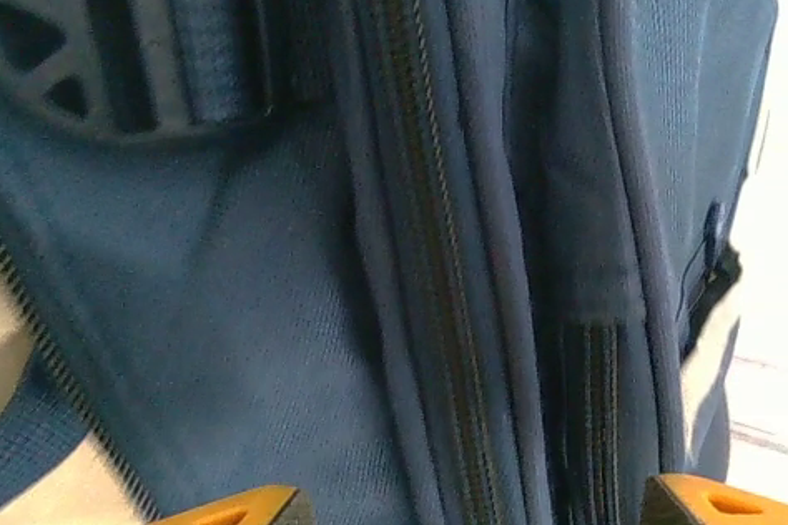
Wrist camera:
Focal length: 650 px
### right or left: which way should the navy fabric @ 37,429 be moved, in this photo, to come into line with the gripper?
Right

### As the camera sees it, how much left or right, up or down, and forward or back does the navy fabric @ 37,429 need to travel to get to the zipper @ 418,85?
7.4 cm to the right; 5.4 cm up; 3.3 cm back

